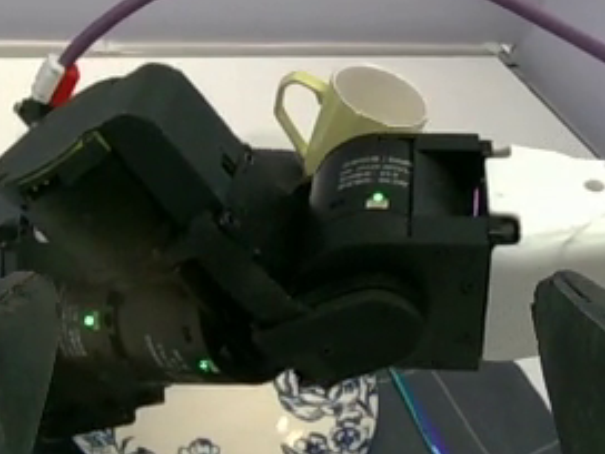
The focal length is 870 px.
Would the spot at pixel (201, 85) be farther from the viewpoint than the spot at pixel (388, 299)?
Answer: yes
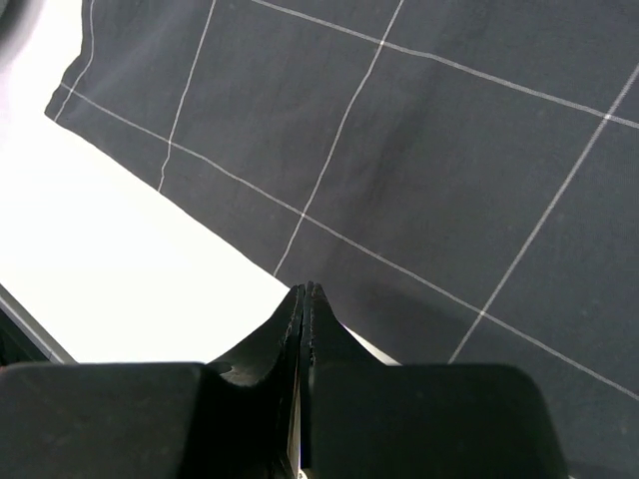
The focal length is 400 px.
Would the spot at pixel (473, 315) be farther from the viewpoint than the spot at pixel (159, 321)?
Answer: no
